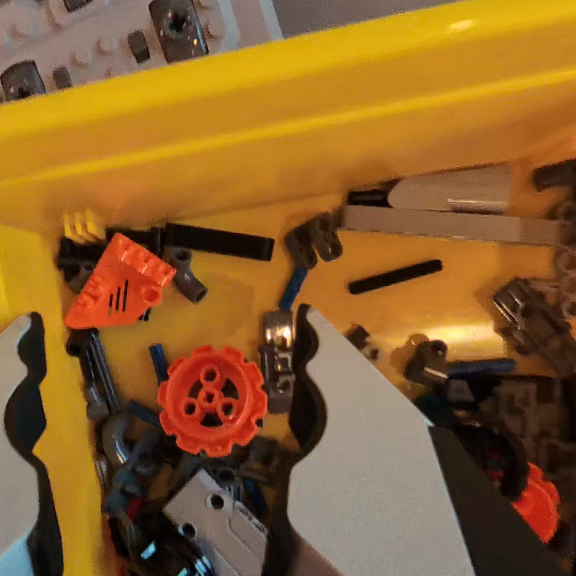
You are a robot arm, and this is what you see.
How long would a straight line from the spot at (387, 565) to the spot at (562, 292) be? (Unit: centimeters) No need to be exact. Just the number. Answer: 15
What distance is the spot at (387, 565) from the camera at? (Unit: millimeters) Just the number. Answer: 67
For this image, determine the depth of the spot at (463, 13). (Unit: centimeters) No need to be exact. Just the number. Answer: 9
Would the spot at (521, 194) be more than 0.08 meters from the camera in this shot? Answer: yes
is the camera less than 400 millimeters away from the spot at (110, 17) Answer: yes
